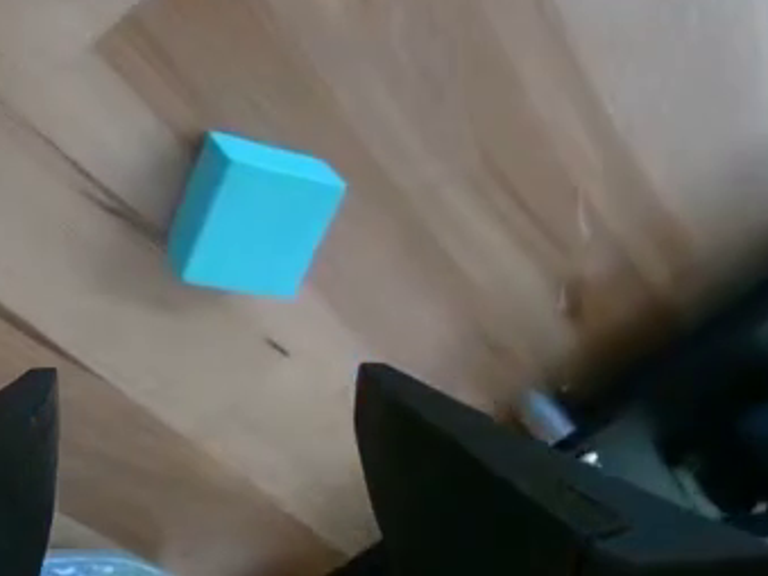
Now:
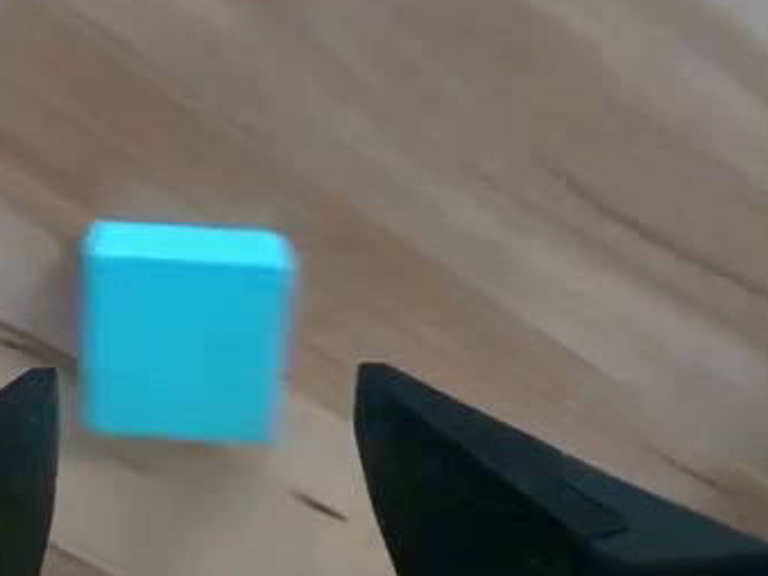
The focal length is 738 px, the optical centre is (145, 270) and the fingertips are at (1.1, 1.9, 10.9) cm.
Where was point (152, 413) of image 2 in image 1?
[228, 271]
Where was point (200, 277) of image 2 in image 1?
[295, 185]
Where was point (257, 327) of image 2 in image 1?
[310, 224]
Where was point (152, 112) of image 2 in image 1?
[273, 61]
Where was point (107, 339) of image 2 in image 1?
[214, 219]
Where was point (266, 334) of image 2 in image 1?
[314, 229]
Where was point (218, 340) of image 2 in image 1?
[289, 228]
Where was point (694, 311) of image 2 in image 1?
[517, 243]
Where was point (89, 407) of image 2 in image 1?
[184, 267]
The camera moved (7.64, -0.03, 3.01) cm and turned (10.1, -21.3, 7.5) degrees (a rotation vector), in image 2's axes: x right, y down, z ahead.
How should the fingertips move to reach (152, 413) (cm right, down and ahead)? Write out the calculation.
In image 1: (228, 271)
Lens distortion: small
Without the rotation = (228, 271) rotated by (-10.1, 21.3, -7.5) degrees = (545, 380)
Disparity in x = 545 - 152 = 393 px
Pixels from centre = 545 - 145 = 400 px
Depth = (focal length × move right - pixels from centre × move ahead) / disparity = (738 × 7.64 - 400 × 3.01) / 393 = (5638.32 - 1204) / 393 = 4434.32 / 393 = 11.3 cm
Right of the camera = (x - centre x) × depth / focal length = (152 - 145) × 11.3 / 738 = 0.1 cm
Down from the camera = (y - centre y) × depth / focal length = (413 - 270) × 11.3 / 738 = 2.2 cm
Offset = (right, down, depth) - fingertips = (0.1, 2.2, 11.3) - (1.1, 1.9, 10.9) = (-1.0, 0.3, 0.4) cm
Is that point where the fingertips would close? yes
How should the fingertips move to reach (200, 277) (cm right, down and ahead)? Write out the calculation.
In image 1: (295, 185)
Lens distortion: small
Without the rotation = (295, 185) rotated by (-10.1, 21.3, -7.5) degrees = (611, 272)
Disparity in x = 611 - 200 = 411 px
Pixels from centre = 611 - 145 = 466 px
Depth = (focal length × move right - pixels from centre × move ahead) / disparity = (738 × 7.64 - 466 × 3.01) / 411 = (5638.32 - 1402.66) / 411 = 4235.66 / 411 = 10.3 cm
Right of the camera = (x - centre x) × depth / focal length = (200 - 145) × 10.3 / 738 = 0.8 cm
Down from the camera = (y - centre y) × depth / focal length = (277 - 270) × 10.3 / 738 = 0.1 cm
Offset = (right, down, depth) - fingertips = (0.8, 0.1, 10.3) - (1.1, 1.9, 10.9) = (-0.3, -1.8, -0.6) cm
Is that point where the fingertips would close? no
